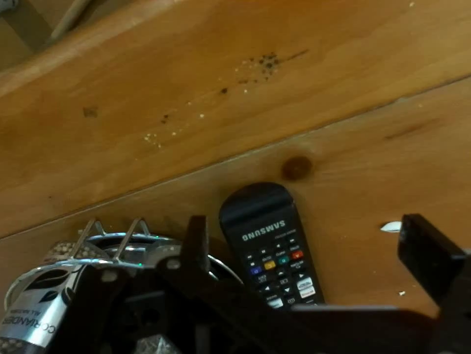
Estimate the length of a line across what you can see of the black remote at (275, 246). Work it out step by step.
True size ≈ 4.4 cm
Edge pixels: (235, 259), (305, 238)
Size in pixels = √((305 - 235)² + (259 - 238)²) = 73 px
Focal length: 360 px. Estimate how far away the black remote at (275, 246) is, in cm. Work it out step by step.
Distance = focal length · true size / size in pixels = 360 · 4.4 / 73 = 21.7 cm
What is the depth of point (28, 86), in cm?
18.2
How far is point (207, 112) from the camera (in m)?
0.184
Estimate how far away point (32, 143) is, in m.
0.205
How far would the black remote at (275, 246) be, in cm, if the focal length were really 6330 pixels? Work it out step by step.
Distance = focal length · true size / size in pixels = 6330 · 4.4 / 73 = 381.5 cm
